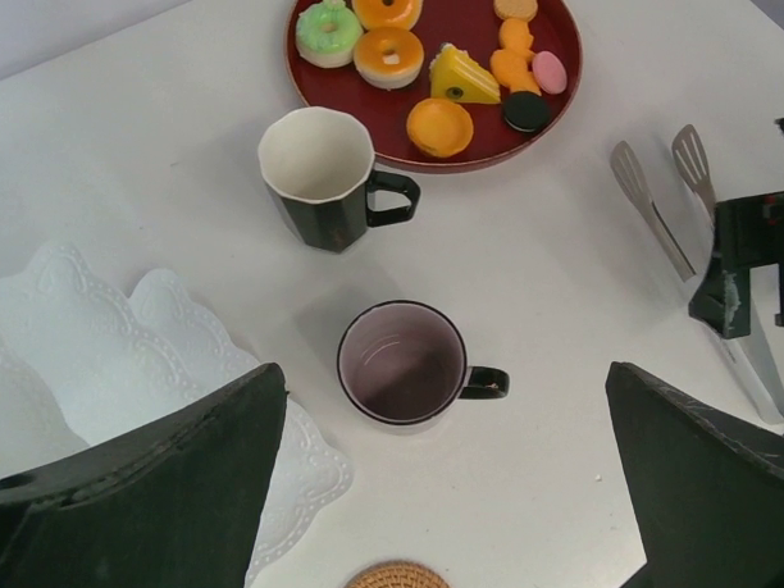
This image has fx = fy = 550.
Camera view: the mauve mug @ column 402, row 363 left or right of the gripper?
I'd say left.
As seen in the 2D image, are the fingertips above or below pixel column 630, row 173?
The fingertips appear below pixel column 630, row 173 in the 2D image.
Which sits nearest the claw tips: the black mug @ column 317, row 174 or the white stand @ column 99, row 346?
Closest is the white stand.
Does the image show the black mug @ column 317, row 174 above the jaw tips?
Yes.
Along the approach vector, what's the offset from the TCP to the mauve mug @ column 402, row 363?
About 0.172 m along the axis.
